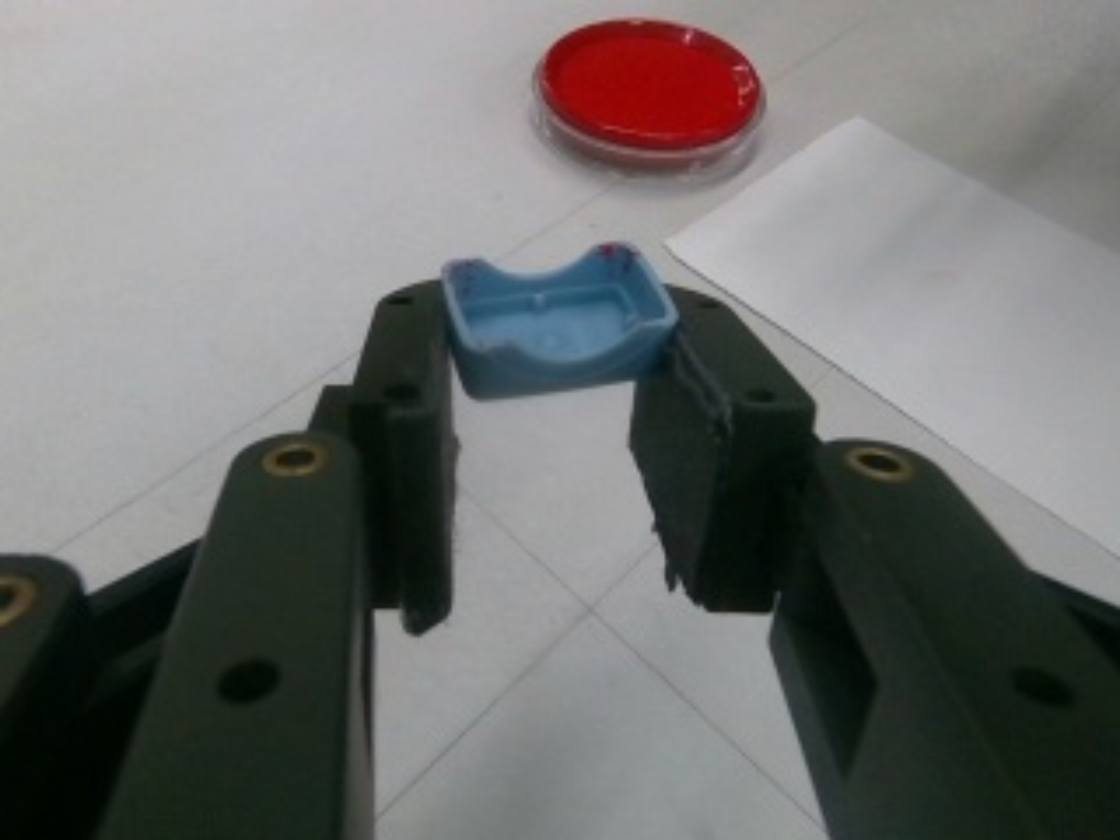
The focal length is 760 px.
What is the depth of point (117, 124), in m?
0.27
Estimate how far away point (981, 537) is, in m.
0.07
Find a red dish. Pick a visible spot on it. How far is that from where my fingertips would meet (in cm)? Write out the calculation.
Where the fingertips would meet: pixel (527, 387), depth ~ 10.8 cm
Red dish: pixel (649, 85), depth ~ 26.2 cm
Forward = object depth - fingertip depth = 26.2 - 10.8 = 15.4 cm
Right of the fingertips ~ 4.9 cm
Down from the fingertips ~ -11.1 cm
Total distance = sqrt(forward**2 + right**2 + down**2) = sqrt(15.4**2 + 4.9**2 + (-11.1)**2) = 19.6 cm
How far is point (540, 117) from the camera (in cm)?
25.9
